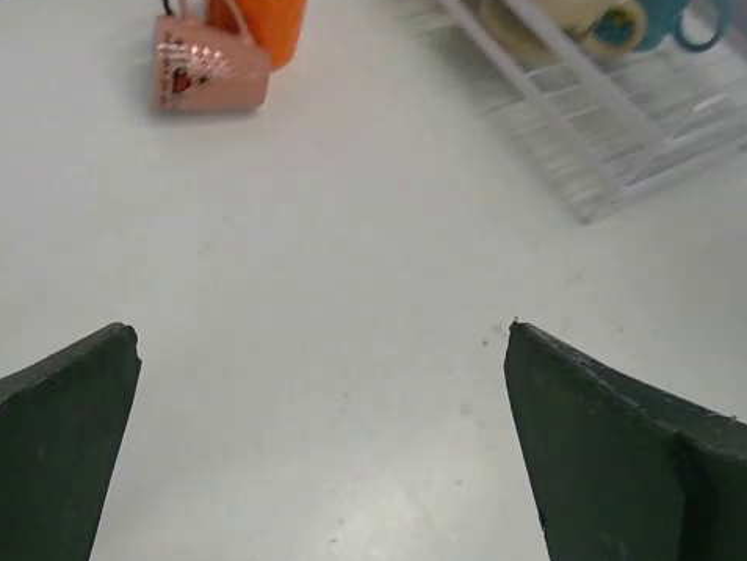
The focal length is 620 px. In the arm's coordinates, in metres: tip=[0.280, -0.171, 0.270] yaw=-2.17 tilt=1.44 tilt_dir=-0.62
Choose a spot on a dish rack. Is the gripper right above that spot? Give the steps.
Dish rack: at (613, 105)
Going straight down, the gripper lands at: (254, 516)
Gap right in the picture ≈ 0.232 m
Gap up in the picture ≈ 0.266 m
Picture right, in the arm's axes = (cos(yaw), sin(yaw)) = (cos(-2.17), sin(-2.17)) = (-0.564, -0.826)
Picture up, in the arm's axes = (-sin(yaw), cos(yaw)) = (0.826, -0.564)
Move = gap right × picture right + gap up × picture up = 0.232 × (-0.564, -0.826) + 0.266 × (0.826, -0.564) = (0.089, -0.342) m
Goal = tip + move = (0.280, -0.171) + (0.089, -0.342) = (0.369, -0.513) m
Length of the move = √(0.089² + (-0.342)²) = 0.353 m
Lined up (within 0.02 m)? 0.353 ≥ 0.02, so no
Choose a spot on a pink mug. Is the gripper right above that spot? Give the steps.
Pink mug: at (213, 69)
Going straight down, the gripper lands at: (254, 516)
Gap right in the picture ≈ -0.056 m
Gap up in the picture ≈ 0.300 m
Picture right, in the arm's axes = (cos(yaw), sin(yaw)) = (cos(-2.17), sin(-2.17)) = (-0.564, -0.826)
Picture up, in the arm's axes = (-sin(yaw), cos(yaw)) = (0.826, -0.564)
Move = gap right × picture right + gap up × picture up = -0.056 × (-0.564, -0.826) + 0.300 × (0.826, -0.564) = (0.279, -0.123) m
Goal = tip + move = (0.280, -0.171) + (0.279, -0.123) = (0.559, -0.294) m
Length of the move = √(0.279² + (-0.123)²) = 0.305 m
Lined up (within 0.02 m)? 0.305 ≥ 0.02, so no
